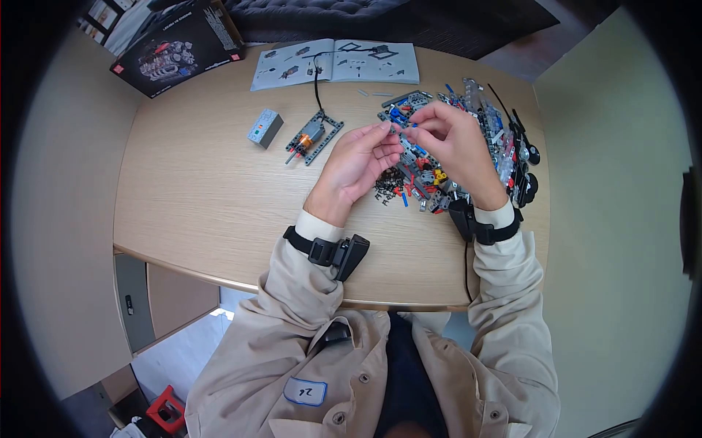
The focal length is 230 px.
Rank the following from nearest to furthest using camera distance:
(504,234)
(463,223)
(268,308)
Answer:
(504,234)
(268,308)
(463,223)

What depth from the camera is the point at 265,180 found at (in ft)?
1.234

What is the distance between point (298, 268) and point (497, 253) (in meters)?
0.271

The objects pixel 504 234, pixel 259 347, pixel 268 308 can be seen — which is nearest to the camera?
pixel 259 347

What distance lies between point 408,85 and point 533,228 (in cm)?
40.1

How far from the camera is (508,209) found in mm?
245

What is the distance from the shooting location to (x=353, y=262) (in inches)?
12.62

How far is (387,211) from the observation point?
0.375 m

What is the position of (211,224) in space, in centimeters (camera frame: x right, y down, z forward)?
(-28.0, 0.1, 37.1)

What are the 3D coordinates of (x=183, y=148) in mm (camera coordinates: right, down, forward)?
(-390, -170, 373)

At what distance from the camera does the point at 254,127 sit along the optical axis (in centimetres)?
33.9

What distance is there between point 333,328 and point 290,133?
0.345 metres

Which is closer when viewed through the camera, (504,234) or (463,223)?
(504,234)

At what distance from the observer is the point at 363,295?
1.223 feet

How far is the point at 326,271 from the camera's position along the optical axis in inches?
12.17

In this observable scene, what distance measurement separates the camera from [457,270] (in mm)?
370

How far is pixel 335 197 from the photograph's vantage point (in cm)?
28.4

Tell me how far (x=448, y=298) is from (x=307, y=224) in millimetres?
283

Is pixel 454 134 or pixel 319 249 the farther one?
pixel 319 249

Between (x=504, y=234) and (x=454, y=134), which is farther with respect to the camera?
(x=504, y=234)

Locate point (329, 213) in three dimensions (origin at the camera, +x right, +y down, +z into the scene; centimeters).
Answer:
(-3.5, -1.4, 28.7)

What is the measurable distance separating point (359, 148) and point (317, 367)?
0.274 m

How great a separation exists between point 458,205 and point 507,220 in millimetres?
82
